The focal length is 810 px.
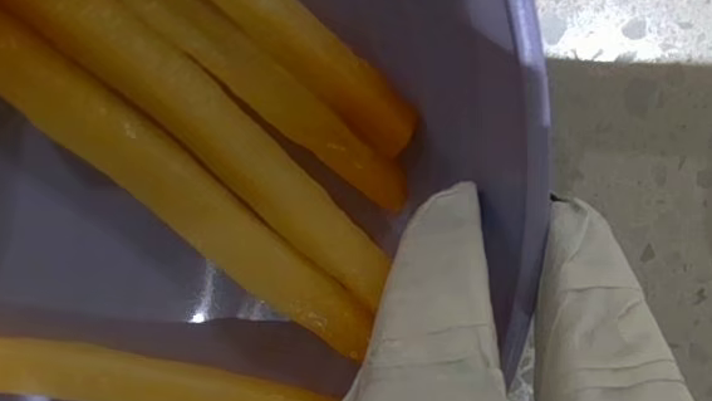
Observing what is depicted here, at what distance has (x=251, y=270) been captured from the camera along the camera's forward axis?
14.8 centimetres

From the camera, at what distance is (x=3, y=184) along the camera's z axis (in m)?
0.16

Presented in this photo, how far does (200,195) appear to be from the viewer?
0.15m

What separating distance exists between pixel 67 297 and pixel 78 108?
0.130ft

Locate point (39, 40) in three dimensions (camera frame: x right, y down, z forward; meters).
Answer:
(-0.054, -0.027, 0.147)

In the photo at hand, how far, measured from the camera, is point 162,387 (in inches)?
6.13

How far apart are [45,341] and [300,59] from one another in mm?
74

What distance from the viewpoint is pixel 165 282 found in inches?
6.32

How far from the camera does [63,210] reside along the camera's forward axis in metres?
0.16

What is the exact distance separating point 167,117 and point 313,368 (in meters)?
0.05

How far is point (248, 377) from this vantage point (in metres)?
0.16

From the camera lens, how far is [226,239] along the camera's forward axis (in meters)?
0.15

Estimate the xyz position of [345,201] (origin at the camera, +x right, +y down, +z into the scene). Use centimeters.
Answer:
(-0.1, 0.0, 15.5)

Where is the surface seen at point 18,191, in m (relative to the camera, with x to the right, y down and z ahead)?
(-0.063, -0.001, 0.160)

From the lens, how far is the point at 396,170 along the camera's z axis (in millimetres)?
151
